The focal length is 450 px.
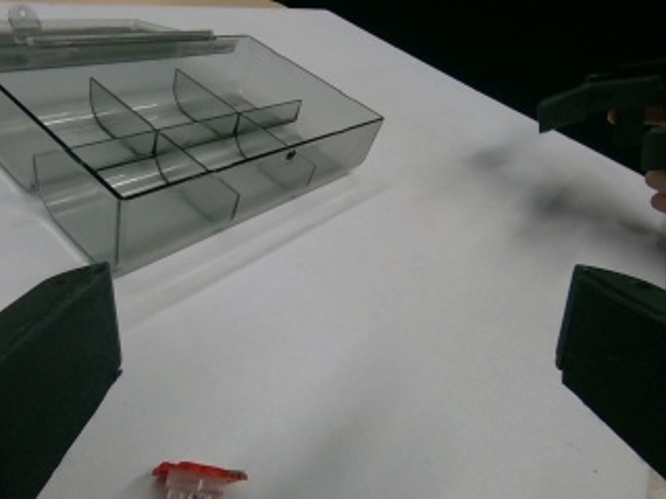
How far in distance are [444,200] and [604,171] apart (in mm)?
281

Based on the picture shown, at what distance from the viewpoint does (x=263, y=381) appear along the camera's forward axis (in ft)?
0.551

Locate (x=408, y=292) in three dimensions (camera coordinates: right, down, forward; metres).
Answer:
(0.039, 0.022, 0.237)

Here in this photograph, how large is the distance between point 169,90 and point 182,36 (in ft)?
0.123

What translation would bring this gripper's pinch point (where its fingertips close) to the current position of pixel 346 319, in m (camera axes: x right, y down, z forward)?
(0.005, 0.025, 0.094)

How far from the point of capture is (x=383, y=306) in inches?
8.75

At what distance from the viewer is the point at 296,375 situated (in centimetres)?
17.5

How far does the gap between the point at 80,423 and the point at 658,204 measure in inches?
15.40

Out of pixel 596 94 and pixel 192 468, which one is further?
pixel 596 94

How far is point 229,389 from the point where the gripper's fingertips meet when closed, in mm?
75

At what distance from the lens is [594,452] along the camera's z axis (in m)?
0.200

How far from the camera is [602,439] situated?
208mm

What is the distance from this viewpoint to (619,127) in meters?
0.343

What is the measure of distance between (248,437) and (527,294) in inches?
7.59

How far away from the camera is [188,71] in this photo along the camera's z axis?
0.296m

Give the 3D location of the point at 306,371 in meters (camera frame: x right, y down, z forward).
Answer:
(-0.011, 0.048, 0.178)

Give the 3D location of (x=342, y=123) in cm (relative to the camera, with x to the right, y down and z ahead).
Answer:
(0.6, -8.3, 29.7)

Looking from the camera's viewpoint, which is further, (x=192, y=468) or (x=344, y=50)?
(x=344, y=50)

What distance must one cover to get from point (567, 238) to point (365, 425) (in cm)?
25.1

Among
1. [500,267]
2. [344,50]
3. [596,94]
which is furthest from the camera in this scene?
[344,50]

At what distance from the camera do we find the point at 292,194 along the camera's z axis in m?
0.254

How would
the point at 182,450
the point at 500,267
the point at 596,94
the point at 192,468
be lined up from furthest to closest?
the point at 596,94 → the point at 500,267 → the point at 182,450 → the point at 192,468

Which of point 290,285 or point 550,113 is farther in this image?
point 550,113

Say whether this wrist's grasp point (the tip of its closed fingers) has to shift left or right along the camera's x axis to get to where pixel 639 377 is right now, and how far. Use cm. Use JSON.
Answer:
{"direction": "right", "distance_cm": 4.6}

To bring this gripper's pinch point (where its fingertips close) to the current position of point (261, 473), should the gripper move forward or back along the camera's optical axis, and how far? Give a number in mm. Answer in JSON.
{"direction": "forward", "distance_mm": 30}

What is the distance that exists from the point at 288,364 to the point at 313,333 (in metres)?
0.021

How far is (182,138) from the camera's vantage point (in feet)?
0.775
